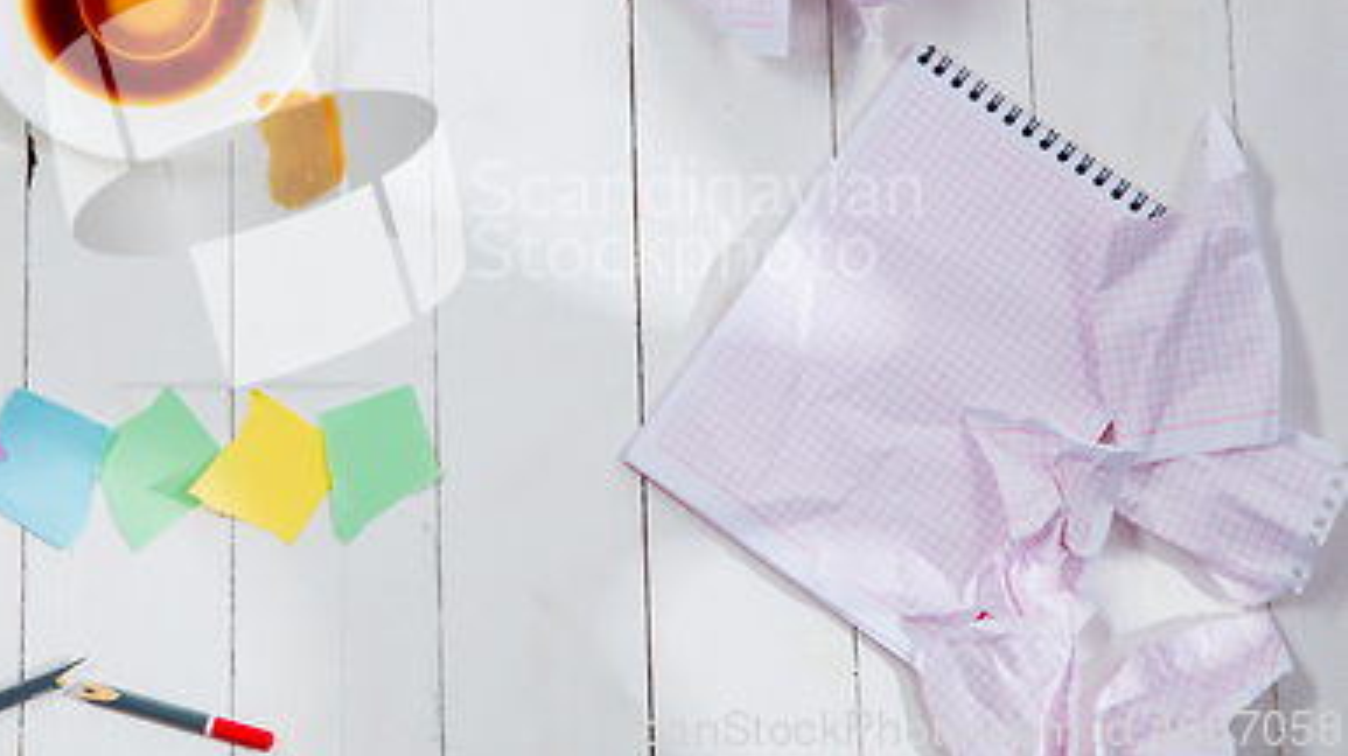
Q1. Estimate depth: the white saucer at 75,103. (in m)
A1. approximately 0.770 meters

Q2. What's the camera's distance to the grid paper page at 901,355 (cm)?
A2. approximately 79.2 centimeters

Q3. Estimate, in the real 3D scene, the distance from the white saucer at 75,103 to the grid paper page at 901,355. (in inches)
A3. approximately 13.9 inches

